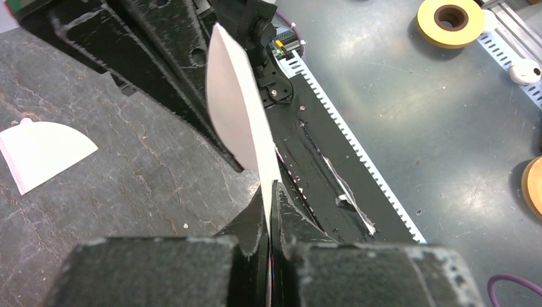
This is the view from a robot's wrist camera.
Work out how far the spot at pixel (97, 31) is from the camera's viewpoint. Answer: ~10.6 centimetres
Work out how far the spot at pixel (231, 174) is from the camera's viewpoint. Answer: ~42.7 centimetres
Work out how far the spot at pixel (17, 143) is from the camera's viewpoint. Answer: ~42.3 centimetres
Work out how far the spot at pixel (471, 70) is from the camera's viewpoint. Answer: ~51.6 centimetres
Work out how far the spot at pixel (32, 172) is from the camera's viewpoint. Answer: ~41.0 centimetres
